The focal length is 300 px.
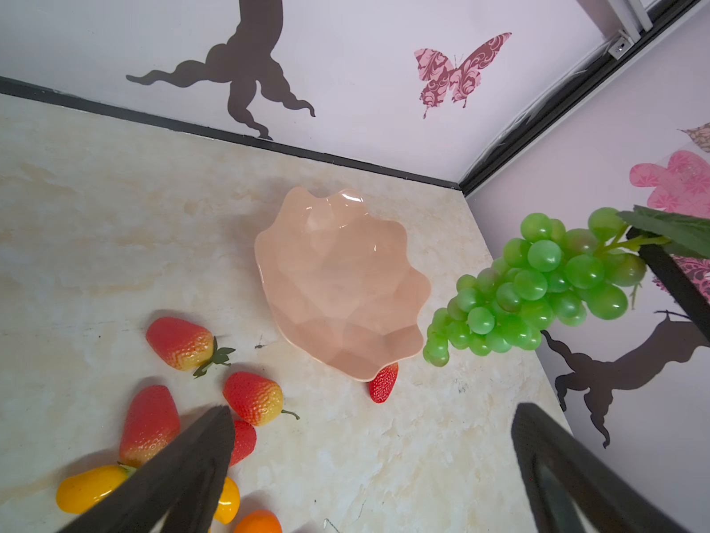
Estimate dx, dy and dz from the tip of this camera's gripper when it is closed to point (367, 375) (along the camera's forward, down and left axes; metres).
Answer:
(0.231, 0.064, -0.010)

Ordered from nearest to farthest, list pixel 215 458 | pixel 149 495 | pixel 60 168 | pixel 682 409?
pixel 149 495
pixel 215 458
pixel 60 168
pixel 682 409

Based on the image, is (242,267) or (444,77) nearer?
(242,267)

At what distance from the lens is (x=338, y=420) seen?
35.8 centimetres

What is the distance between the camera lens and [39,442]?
0.237 m

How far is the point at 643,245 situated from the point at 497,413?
429mm

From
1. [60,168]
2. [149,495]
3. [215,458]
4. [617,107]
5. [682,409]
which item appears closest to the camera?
[149,495]

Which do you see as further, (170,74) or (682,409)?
(682,409)

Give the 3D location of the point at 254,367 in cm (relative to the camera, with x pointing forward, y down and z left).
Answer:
(33.5, 10.3, 11.0)

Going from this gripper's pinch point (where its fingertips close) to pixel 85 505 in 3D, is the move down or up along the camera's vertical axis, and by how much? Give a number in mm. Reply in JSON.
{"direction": "down", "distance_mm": 110}

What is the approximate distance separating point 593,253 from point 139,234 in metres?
0.406

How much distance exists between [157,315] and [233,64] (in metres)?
0.325

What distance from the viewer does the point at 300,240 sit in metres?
0.415

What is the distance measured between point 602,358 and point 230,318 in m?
0.712

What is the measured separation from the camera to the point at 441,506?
14.83 inches

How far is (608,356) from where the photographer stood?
590 millimetres

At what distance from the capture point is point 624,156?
56.3cm

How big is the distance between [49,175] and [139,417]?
0.816 feet

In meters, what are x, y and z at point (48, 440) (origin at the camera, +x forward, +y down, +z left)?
(0.240, 0.123, 0.230)

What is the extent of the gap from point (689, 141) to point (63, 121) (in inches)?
36.64

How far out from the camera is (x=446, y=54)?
0.502 metres

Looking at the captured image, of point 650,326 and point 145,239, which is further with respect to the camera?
point 650,326

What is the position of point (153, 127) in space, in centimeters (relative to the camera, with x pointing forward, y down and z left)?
(39.6, -17.1, 26.3)

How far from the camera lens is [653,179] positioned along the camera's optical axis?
52.9 cm

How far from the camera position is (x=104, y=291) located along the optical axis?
29.5 cm

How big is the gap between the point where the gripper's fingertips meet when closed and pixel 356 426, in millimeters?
300

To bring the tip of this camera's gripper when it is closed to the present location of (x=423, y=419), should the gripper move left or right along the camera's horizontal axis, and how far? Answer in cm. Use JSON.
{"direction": "right", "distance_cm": 9.2}
